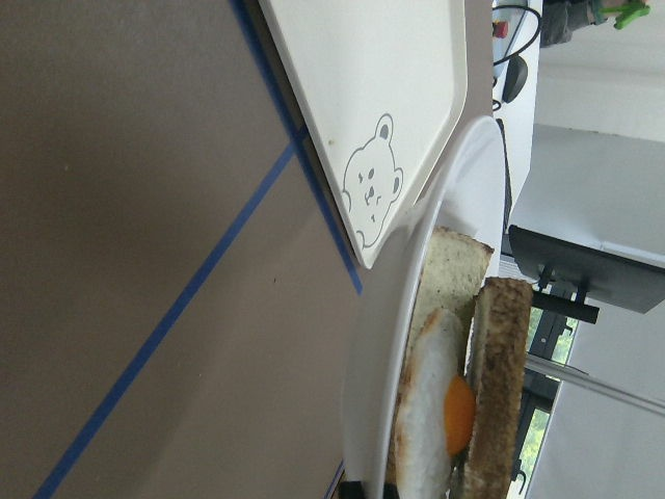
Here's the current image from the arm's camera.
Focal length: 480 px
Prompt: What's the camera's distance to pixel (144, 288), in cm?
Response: 25.5 cm

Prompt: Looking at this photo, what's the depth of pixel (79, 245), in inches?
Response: 8.5 in

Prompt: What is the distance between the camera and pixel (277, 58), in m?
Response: 0.296 m

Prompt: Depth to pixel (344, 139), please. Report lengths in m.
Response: 0.385 m

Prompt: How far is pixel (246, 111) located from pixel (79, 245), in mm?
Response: 123 mm

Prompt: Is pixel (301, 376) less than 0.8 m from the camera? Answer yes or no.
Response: Yes

